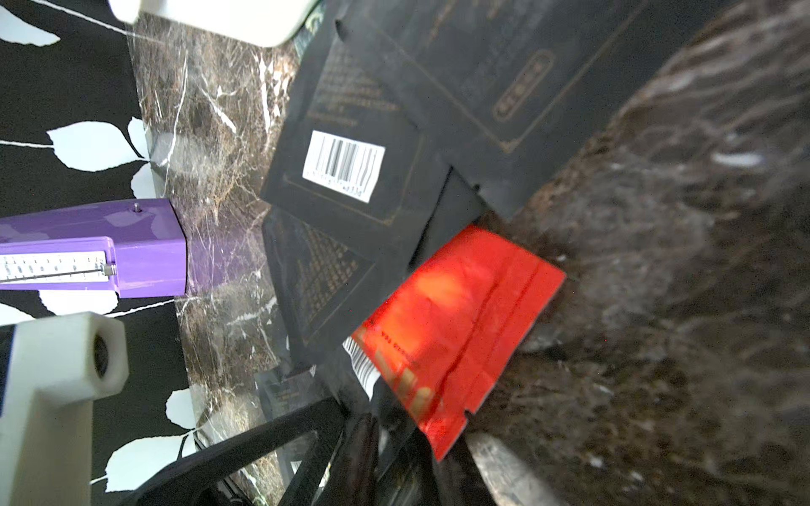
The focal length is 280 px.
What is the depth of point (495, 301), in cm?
7.6
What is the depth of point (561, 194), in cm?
7.4
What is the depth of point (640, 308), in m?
0.066
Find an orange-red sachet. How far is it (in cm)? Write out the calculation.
Location: (460, 324)
Opposite edges: (397, 397), (509, 241)
Apparent span = √((509 - 397)² + (397 - 241)²) = 192 px
Physical span ≈ 5.6 cm
Distance from the camera = focal length · physical span / apparent span = 280 · 5.6 / 192 = 8.2 cm
